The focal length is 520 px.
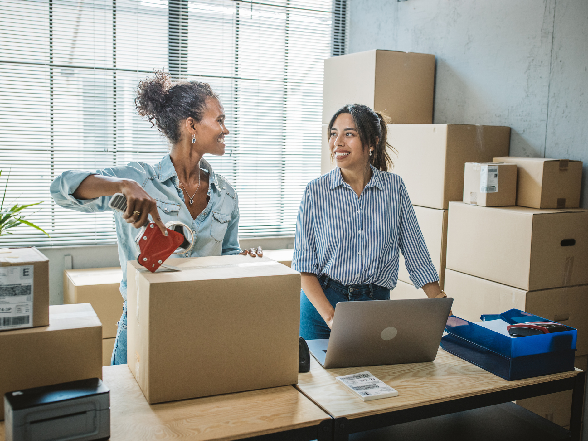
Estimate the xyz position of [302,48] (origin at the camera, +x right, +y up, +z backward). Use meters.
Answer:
(0.07, 1.40, -4.25)

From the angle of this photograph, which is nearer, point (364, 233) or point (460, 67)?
point (364, 233)

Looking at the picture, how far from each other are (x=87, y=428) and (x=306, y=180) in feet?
11.3

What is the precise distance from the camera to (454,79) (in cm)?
334

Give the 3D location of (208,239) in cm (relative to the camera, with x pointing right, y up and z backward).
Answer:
(-29, -7, -176)

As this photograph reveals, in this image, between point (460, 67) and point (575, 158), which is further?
point (460, 67)

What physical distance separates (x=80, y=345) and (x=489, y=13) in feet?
9.43

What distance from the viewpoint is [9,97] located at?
332 centimetres

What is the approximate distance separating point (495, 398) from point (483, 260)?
1.23 metres

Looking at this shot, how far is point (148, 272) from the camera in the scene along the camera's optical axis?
1270 millimetres

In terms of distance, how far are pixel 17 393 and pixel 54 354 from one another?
13 cm

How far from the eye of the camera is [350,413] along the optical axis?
1243 millimetres

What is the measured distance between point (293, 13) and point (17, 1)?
1.98 m

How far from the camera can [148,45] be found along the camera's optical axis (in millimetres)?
3667

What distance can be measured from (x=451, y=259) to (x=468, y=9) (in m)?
1.57

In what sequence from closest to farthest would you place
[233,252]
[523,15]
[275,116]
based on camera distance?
[233,252] < [523,15] < [275,116]

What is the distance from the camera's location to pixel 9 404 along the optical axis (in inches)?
39.7

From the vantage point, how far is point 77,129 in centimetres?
351

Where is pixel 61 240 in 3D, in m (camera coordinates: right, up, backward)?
(-1.58, -0.14, -3.53)

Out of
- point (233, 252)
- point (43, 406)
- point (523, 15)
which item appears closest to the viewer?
point (43, 406)

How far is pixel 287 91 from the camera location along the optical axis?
4.22 meters

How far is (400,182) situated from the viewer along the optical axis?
2122mm
